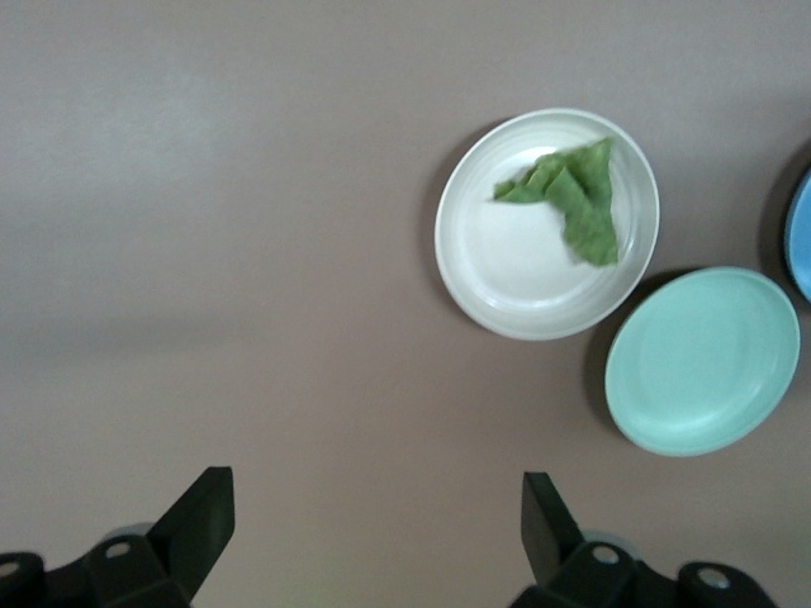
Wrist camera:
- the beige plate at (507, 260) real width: 20.1 centimeters
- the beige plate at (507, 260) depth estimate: 44.9 centimeters
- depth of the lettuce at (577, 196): 41.0 centimeters
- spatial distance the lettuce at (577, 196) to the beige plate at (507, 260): 8.1 centimeters
